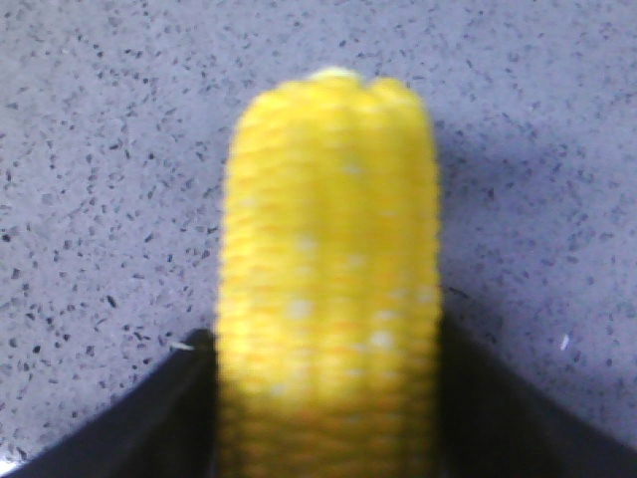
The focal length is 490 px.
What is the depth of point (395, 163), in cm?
9.5
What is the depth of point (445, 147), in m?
0.15
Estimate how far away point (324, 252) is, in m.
0.09
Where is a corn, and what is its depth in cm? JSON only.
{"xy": [328, 306], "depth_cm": 8.9}
